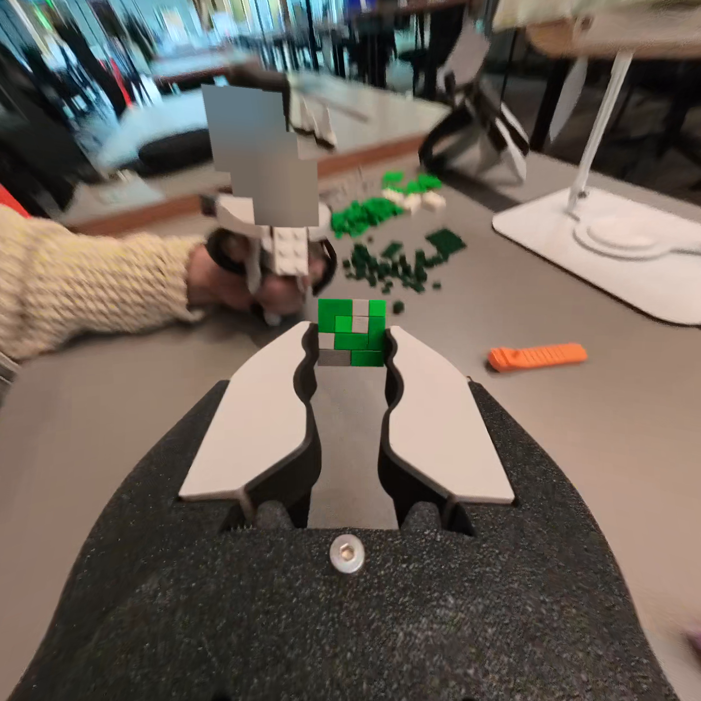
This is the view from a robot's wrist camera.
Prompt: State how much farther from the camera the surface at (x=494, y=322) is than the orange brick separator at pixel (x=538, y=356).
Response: 3.7 cm.

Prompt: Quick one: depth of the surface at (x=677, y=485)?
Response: 16.7 cm.

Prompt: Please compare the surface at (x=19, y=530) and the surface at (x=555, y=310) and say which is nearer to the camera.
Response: The surface at (x=19, y=530).

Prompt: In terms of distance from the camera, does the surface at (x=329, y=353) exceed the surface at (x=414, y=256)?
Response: Nope.

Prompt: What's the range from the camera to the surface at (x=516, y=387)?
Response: 22.0 cm.

